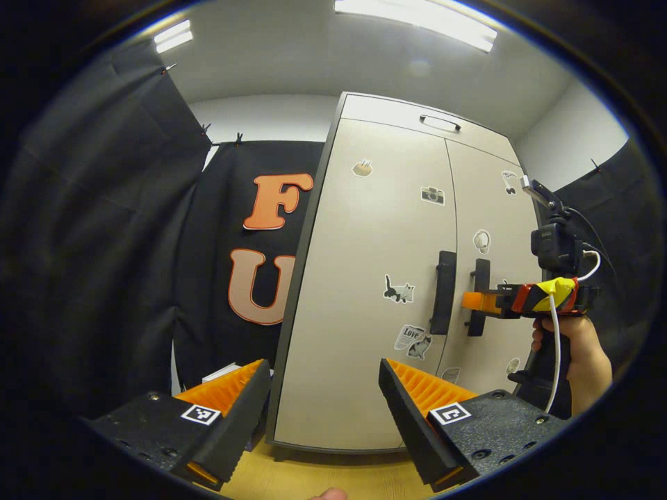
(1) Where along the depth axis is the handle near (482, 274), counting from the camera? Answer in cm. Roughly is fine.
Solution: 31
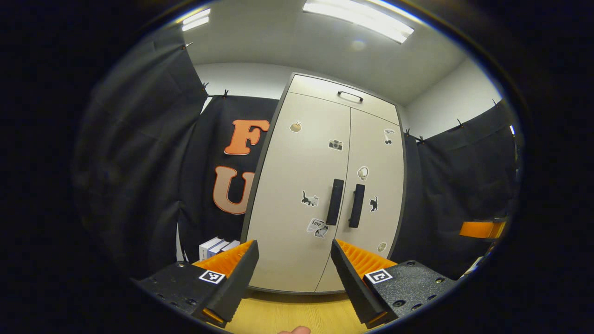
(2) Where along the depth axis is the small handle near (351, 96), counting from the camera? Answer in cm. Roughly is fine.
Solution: 53
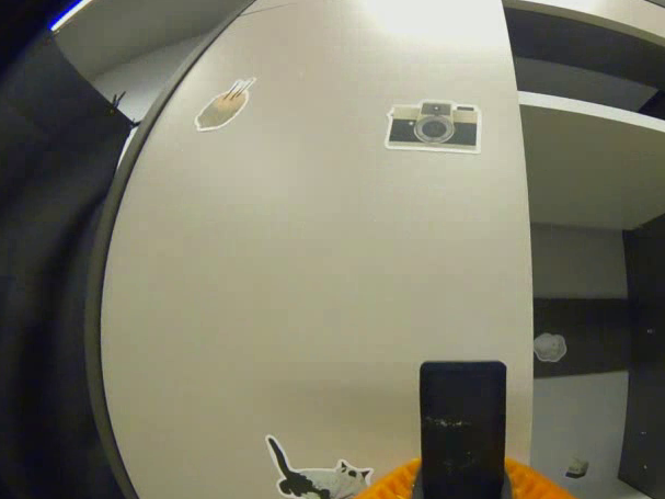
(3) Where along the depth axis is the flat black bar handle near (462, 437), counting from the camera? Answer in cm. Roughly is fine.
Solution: 10
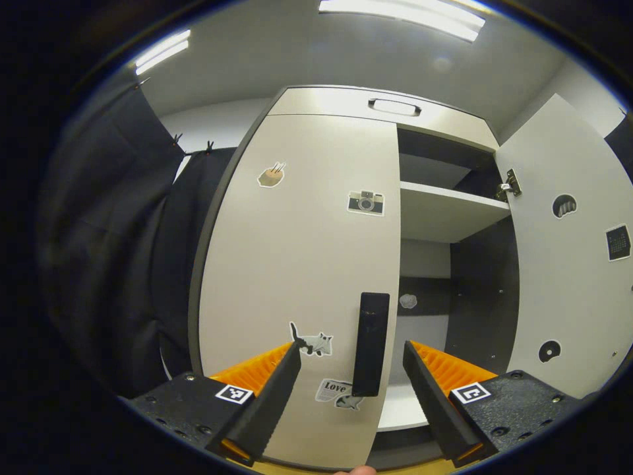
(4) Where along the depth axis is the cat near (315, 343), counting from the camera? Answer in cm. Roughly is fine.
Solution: 22
